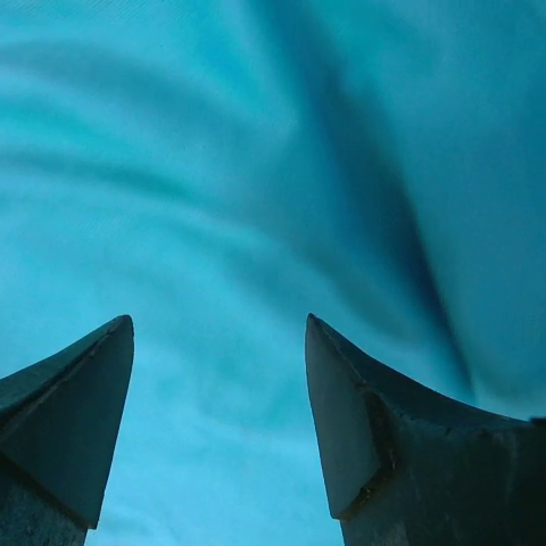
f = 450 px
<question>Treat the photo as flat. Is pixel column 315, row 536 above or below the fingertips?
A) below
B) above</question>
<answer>A)</answer>
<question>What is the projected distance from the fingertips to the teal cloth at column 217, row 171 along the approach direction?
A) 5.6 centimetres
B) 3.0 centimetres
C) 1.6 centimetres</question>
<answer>A)</answer>
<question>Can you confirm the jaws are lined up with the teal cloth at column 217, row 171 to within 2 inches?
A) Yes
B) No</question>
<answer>A)</answer>
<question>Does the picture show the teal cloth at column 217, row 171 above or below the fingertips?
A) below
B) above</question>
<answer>B)</answer>
